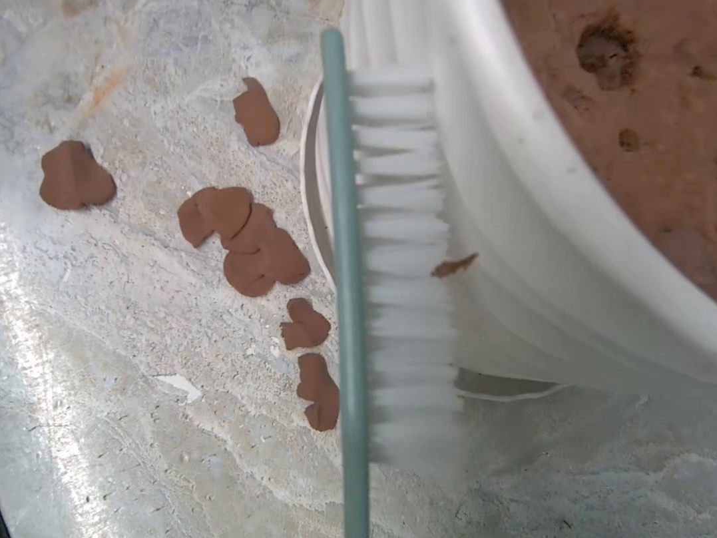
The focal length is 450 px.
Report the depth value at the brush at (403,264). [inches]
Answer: 3.2
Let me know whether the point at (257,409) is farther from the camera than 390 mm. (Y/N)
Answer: N
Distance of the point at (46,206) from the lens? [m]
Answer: 0.189
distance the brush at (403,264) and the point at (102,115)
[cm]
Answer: 17.7
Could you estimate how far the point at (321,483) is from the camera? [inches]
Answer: 8.6
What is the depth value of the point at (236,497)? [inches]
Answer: 8.2
